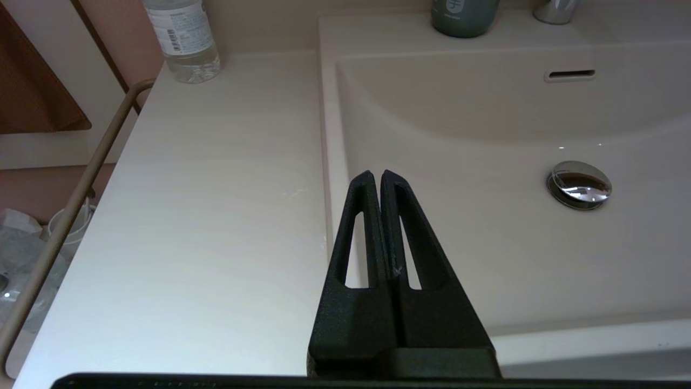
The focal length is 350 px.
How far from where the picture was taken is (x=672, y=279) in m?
0.342

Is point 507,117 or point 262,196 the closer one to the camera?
point 262,196

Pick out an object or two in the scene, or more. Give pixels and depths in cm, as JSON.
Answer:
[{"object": "drain plug", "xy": [579, 184], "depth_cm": 41.0}]

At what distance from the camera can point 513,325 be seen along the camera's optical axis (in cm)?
32.1

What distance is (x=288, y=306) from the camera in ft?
0.904

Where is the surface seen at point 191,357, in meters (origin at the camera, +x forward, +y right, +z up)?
(0.251, -0.111, -0.114)

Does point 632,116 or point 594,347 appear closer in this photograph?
point 594,347

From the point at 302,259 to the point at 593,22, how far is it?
0.467 meters

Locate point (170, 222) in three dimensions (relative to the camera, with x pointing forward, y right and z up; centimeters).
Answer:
(32.5, -16.2, -2.1)

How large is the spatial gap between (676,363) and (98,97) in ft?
2.435

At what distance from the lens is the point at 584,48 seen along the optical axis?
40.8 cm

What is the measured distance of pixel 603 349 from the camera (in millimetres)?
205

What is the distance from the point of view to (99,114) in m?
0.585

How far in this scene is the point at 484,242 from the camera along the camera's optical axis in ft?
1.235

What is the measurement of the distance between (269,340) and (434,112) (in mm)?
333

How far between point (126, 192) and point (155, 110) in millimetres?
132

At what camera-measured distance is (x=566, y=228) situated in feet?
1.269

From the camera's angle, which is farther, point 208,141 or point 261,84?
point 261,84
